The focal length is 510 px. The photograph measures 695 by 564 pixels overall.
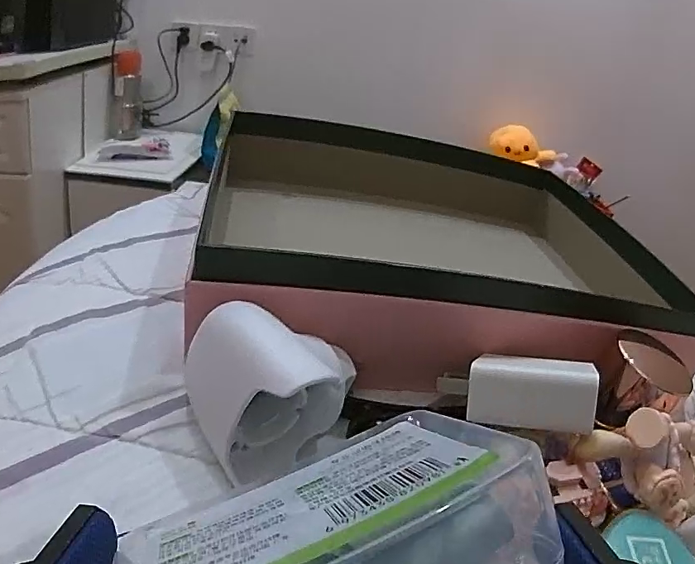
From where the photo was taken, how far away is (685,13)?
1125 mm

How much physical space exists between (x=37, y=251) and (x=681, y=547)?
4.150ft

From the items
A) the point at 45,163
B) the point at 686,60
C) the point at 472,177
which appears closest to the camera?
the point at 472,177

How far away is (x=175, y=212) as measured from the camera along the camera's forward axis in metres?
0.325

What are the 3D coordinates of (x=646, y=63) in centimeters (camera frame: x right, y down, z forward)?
(87.9, -68.2, 122.5)

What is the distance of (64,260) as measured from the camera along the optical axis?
0.249 m

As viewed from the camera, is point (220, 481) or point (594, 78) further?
point (594, 78)

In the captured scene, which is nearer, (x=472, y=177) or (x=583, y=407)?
(x=583, y=407)

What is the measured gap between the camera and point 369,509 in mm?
88

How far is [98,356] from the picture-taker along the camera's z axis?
189 mm

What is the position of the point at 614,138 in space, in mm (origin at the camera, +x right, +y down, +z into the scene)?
(800, -459, 1352)

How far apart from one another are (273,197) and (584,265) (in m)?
0.239

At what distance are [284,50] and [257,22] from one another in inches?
4.33

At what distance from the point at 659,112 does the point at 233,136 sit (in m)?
1.453

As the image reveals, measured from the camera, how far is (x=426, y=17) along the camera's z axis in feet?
4.078

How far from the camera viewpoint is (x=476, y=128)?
1.381 metres

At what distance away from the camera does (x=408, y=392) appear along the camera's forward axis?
0.705ft

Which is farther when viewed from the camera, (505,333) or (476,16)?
(476,16)

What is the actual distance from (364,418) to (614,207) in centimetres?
154.7

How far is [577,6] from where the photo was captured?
1178 millimetres

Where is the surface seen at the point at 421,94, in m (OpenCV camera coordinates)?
(0.207, -0.527, 1.348)

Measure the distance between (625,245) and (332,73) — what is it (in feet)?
3.865

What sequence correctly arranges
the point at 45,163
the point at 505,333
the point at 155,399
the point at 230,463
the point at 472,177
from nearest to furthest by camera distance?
1. the point at 230,463
2. the point at 155,399
3. the point at 505,333
4. the point at 472,177
5. the point at 45,163
